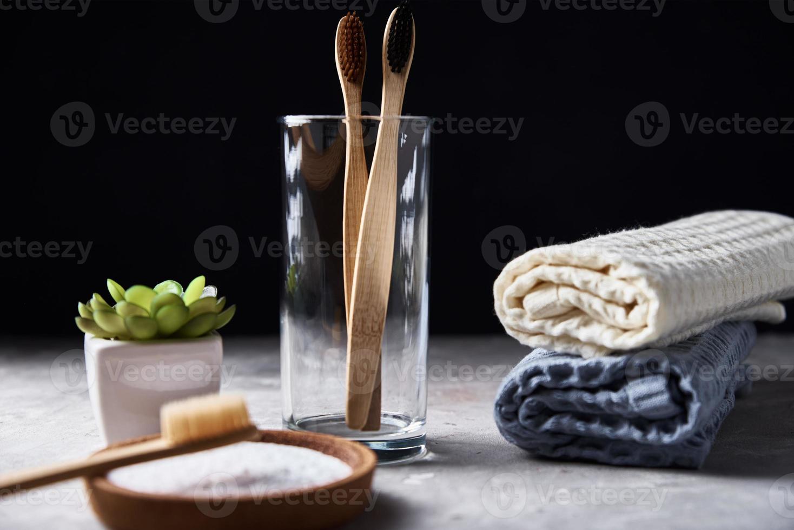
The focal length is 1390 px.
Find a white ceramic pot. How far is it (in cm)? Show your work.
Location: (147, 379)
Edges: (91, 400), (222, 352)
Size in the image = sqrt((222 - 91)^2 + (400 - 352)^2) = 140 px
Physical size: about 6.1 cm
Depth = focal length * physical size / size in the image = 1390 * 6.1 / 140 = 60.6 cm
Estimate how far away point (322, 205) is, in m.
0.615
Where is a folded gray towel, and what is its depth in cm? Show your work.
Location: (628, 401)
Edges: (497, 422), (747, 382)
Size in the image = sqrt((747 - 497)^2 + (422 - 382)^2) = 253 px
Physical size: about 10.9 cm
Depth = focal length * physical size / size in the image = 1390 * 10.9 / 253 = 59.9 cm
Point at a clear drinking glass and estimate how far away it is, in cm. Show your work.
Location: (327, 285)
Edges: (339, 116), (382, 461)
Size in the image = sqrt((382 - 339)^2 + (461 - 116)^2) = 348 px
Physical size: about 15.6 cm
Depth = focal length * physical size / size in the image = 1390 * 15.6 / 348 = 62.3 cm
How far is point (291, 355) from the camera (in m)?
0.626
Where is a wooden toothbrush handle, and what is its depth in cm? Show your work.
Location: (354, 226)
Edges: (349, 112), (366, 428)
Size in the image = sqrt((366 - 349)^2 + (428 - 112)^2) = 316 px
Physical size: about 14.1 cm
Depth = focal length * physical size / size in the image = 1390 * 14.1 / 316 = 62.0 cm
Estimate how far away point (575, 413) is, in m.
0.604
